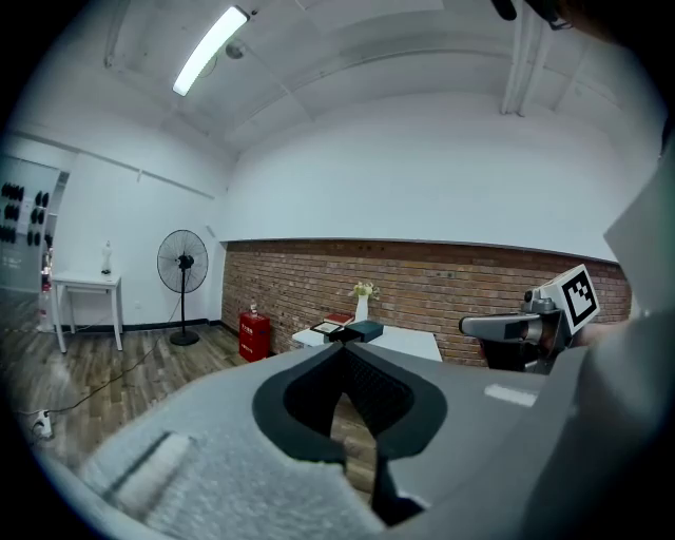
The range offset of the spot at (384, 176) beyond the boxes near (358, 331) is 0.30 m.
Out of the spot at (285, 284) and the spot at (348, 305), closest to the camera is the spot at (348, 305).
The spot at (307, 238) lies at a distance from the spot at (348, 305) of about 0.72 m.
The picture puts the spot at (339, 137) at a depth of 1.40 m.
From where the picture was taken, the spot at (441, 342) is about 1.02 m away.
The camera's distance to the spot at (307, 238) comes out to 1.47 m.
The estimated depth of the spot at (350, 415) from the camera is 1.05 m.
